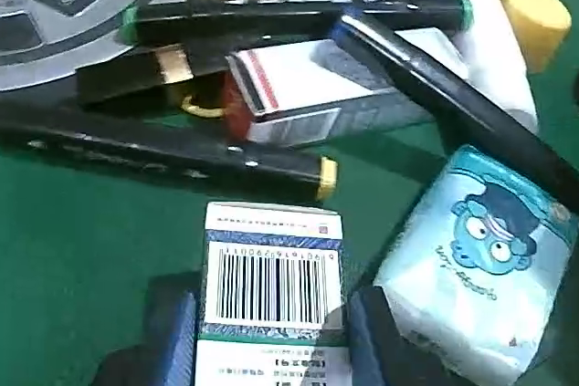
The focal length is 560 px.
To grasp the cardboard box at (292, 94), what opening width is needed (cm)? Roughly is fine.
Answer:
4
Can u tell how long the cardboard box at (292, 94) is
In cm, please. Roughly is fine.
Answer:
6
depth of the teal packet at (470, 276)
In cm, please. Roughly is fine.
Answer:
17
